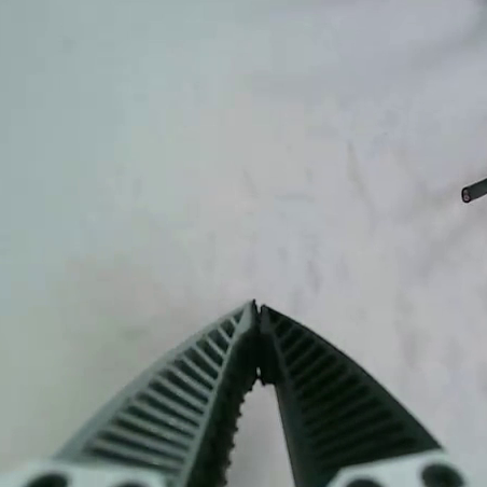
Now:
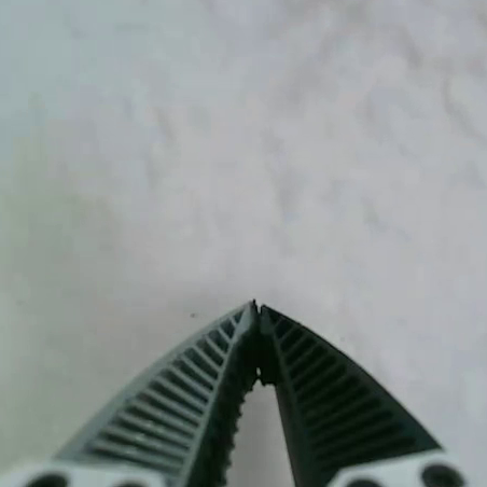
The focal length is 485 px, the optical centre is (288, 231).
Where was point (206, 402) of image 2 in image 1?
on the gripper
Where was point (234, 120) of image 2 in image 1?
[373, 280]
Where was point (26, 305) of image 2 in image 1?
hidden
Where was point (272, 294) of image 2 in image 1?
hidden
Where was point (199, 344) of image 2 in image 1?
on the gripper
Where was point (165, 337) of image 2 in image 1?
hidden
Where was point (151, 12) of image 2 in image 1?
[318, 190]
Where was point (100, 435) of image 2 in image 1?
on the gripper
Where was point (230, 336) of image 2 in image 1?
on the gripper
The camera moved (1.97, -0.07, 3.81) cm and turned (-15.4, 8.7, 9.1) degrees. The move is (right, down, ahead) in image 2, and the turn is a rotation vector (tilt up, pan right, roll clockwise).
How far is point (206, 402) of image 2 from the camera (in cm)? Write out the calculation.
Match in image 1: it moves with the camera, so can't triangulate
Depth by eye ≈ 9.5 cm
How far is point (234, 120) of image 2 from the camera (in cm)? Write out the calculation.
Match in image 1: (373, 280)
Lens distortion: small
Corrected for the turn = (373, 280) rotated by (15.4, -8.7, -9.1) degrees = (295, 141)
Disparity in x = 295 − 234 = 61 px
Pixels from centre = 295 − 288 = 7 px
Depth = (focal length × move right − pixels from centre × move ahead) / disparity = (485 × 1.97 − 7 × 3.81) / 61 = (955.45 − 26.67) / 61 = 928.78 / 61 = 15.2 cm
